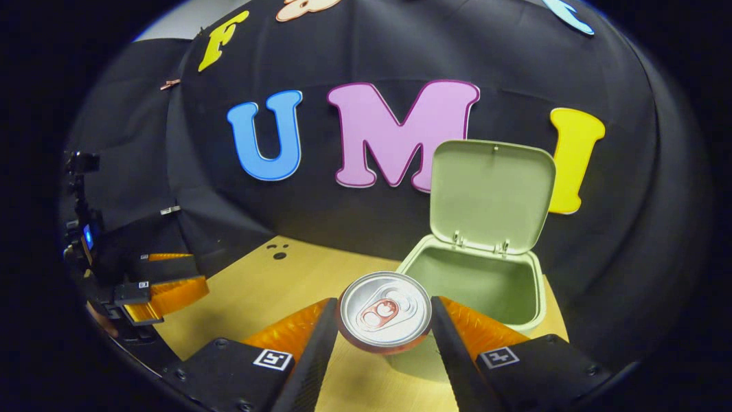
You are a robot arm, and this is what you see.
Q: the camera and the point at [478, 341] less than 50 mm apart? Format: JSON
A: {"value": false}
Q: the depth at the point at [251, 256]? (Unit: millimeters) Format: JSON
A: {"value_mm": 794}
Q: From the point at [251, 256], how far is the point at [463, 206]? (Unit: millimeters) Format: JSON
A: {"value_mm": 812}
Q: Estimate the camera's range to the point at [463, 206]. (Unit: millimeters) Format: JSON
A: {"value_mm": 333}
